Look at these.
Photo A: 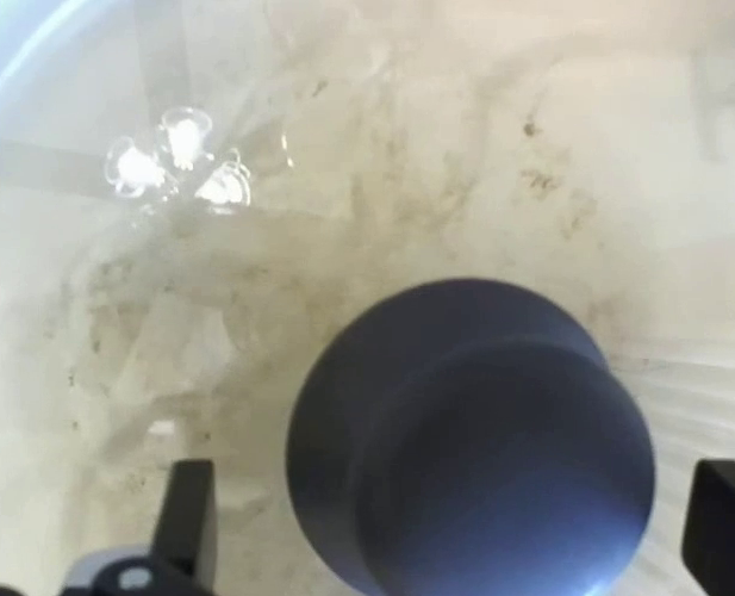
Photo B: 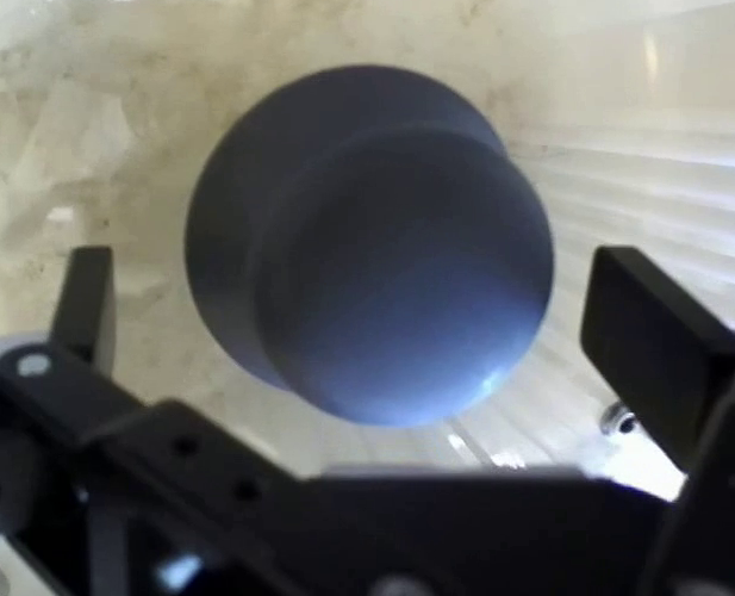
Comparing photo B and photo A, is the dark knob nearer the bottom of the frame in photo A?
yes

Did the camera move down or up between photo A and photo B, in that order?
down

